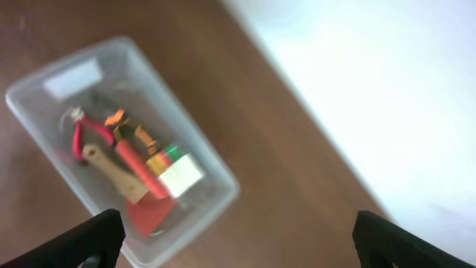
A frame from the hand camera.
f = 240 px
Prompt: In the direction the gripper is pointing, how far off is the red-handled pliers @ column 82, row 120 (millimeters)? Reply in plain English.
Response: Along where the gripper points, the separation between its tips and the red-handled pliers @ column 82, row 120 is 329 millimeters.

Prompt: What lateral offset do the fingertips have to make up to be aligned with the red-handled pliers @ column 82, row 120 (millimeters)? Reply in plain English.
Response: For the fingers to line up with the red-handled pliers @ column 82, row 120, the hand should shift 280 millimeters left.

Prompt: Can you tell how far the cream handle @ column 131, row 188 is from the camera (millimeters)? Reply in plain English.
Response: The camera's distance to the cream handle comes out to 423 millimeters.

Prompt: I need to line up with the cream handle. How far sideways (millimeters)? Reply in plain English.
Response: Taken left-right from the claw, the cream handle is located 186 millimeters left.

